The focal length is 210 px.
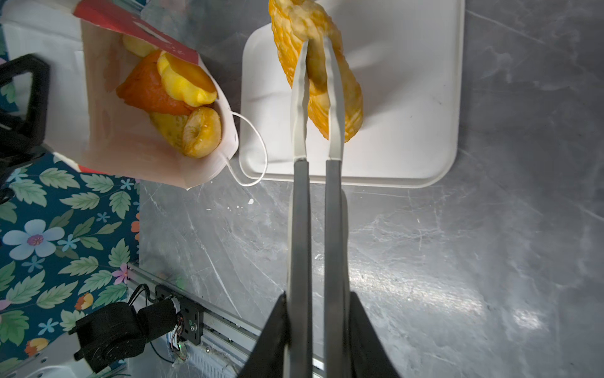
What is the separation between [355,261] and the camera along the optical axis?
257 mm

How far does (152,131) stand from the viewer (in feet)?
1.282

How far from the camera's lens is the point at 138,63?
1.168 feet

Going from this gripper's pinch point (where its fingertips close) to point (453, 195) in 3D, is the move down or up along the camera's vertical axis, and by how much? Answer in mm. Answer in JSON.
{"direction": "up", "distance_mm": 39}

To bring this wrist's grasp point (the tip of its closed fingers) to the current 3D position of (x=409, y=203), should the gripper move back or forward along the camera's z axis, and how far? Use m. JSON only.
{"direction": "forward", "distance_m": 0.132}

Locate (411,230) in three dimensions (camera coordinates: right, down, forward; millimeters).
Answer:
(100, 47, 224)

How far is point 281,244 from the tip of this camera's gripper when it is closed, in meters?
0.234

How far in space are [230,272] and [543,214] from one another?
0.421 m

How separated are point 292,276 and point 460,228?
194mm

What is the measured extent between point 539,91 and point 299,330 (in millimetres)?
245

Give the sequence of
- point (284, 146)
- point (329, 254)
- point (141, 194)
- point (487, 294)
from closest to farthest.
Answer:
point (329, 254) → point (487, 294) → point (284, 146) → point (141, 194)

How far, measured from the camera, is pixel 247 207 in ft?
1.196

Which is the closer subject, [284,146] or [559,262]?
[559,262]

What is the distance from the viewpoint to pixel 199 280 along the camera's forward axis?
44.2 centimetres

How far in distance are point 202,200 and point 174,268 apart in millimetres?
195

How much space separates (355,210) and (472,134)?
136mm

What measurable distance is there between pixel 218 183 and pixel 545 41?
1.495 feet

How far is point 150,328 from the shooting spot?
0.409 metres

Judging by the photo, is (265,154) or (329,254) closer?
(329,254)

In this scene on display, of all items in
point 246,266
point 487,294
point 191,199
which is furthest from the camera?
point 191,199

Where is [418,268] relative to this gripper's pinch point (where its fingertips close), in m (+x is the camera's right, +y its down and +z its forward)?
(0.107, 0.033, 0.126)

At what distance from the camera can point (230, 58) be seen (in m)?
0.392

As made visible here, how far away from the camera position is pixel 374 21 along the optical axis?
9.63 inches

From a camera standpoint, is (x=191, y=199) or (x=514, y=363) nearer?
(x=514, y=363)

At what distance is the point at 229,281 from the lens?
0.387 meters

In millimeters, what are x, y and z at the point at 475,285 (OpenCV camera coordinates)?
(146, 88, 195)

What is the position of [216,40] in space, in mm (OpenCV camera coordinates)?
(-196, -261, 416)
